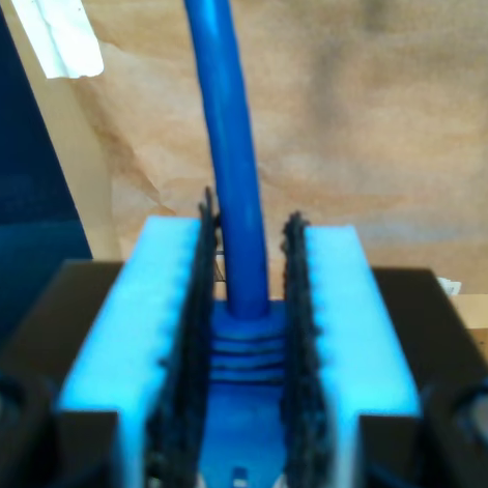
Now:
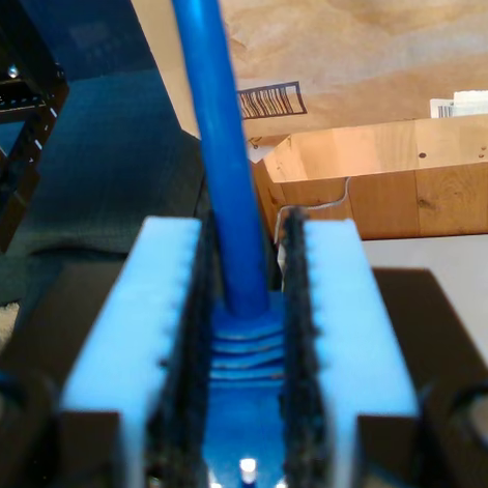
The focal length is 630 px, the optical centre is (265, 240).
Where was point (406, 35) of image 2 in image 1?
[340, 218]
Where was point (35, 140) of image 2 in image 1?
out of view
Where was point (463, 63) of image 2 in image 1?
[395, 249]
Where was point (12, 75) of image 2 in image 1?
out of view
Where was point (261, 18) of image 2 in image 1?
[194, 189]
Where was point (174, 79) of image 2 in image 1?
[98, 239]
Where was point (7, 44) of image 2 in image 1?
out of view
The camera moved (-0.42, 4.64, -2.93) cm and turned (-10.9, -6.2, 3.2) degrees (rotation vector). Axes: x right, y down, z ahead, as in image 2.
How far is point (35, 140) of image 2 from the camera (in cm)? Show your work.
In image 1: out of view, so can't triangulate
Depth by eye: about 56.5 cm
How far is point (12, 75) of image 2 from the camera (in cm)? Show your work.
In image 1: out of view, so can't triangulate
Depth by eye: about 58.0 cm
